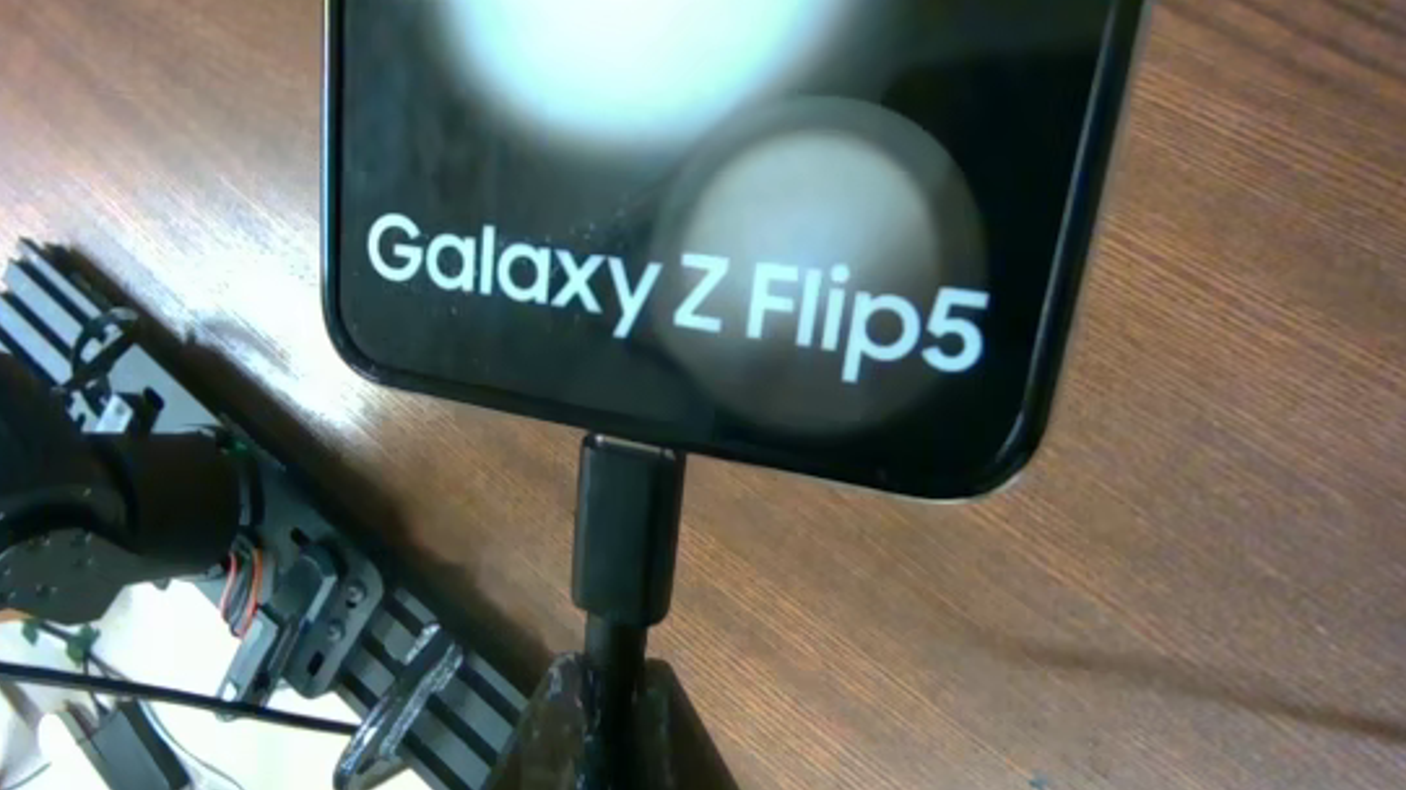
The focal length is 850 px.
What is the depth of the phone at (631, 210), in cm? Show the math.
Real size ~ 6.8 cm
Edges: (326, 210), (1095, 210)
Size in the image = 1095 - 326 = 769 px
Distance = focal length * real size / size in the image = 850 * 6.8 / 769 = 7.5 cm
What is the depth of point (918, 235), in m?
0.065
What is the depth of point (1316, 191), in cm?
26.0
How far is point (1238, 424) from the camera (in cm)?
26.5
